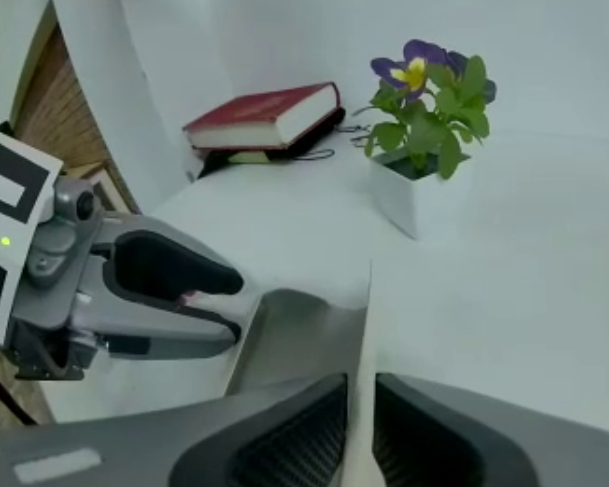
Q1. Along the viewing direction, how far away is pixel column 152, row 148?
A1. Roughly 60.2 cm from the viewpoint.

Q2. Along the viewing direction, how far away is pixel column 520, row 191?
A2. Roughly 23.8 cm from the viewpoint.

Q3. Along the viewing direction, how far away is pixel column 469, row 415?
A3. Roughly 6.4 cm from the viewpoint.

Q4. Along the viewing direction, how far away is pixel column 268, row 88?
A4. Roughly 56.3 cm from the viewpoint.

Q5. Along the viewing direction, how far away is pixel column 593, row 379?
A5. Roughly 9.7 cm from the viewpoint.

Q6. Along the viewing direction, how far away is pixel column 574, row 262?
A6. Roughly 15.5 cm from the viewpoint.

